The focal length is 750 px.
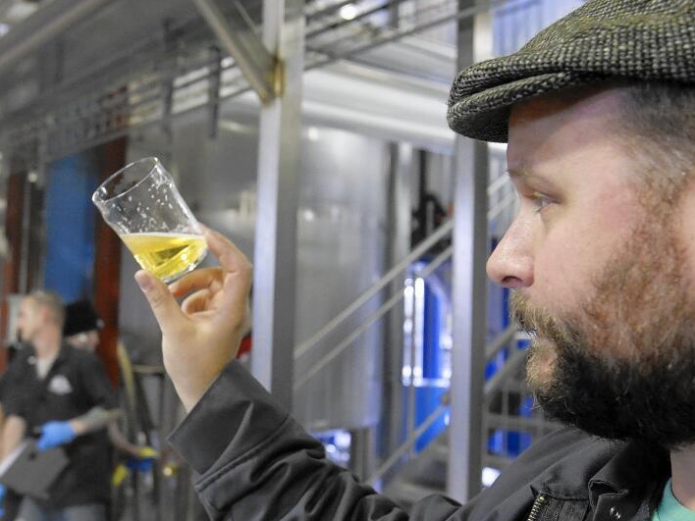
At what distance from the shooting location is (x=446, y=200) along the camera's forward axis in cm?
603

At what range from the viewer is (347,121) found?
3397 millimetres

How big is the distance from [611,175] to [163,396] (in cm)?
371

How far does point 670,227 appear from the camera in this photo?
576 mm

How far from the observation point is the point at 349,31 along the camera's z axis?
287 cm

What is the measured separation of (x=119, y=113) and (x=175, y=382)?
2277mm

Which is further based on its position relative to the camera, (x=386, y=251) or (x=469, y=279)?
(x=386, y=251)

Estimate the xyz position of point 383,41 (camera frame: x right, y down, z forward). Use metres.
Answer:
(0.08, -0.52, 1.80)

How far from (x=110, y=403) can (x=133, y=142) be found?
145 centimetres

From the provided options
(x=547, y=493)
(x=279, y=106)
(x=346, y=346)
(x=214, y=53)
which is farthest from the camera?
(x=346, y=346)

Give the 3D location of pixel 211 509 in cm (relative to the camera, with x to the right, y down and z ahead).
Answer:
(-17, 31, 93)

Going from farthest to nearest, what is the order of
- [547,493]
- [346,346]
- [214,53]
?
[346,346], [214,53], [547,493]

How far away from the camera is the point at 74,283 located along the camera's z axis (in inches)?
168

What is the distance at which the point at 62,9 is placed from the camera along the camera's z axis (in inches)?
90.3

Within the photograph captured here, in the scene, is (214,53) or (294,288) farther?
(214,53)

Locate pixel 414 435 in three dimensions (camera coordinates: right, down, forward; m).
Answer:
(0.27, 0.71, 3.11)

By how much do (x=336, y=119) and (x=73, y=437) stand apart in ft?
5.89

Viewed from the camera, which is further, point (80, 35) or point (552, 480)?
point (80, 35)

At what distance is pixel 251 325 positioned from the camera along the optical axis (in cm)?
181

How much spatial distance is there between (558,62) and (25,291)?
4.26m

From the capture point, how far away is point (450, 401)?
190cm

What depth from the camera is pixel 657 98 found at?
22.7 inches

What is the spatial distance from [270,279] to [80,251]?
2.99 m
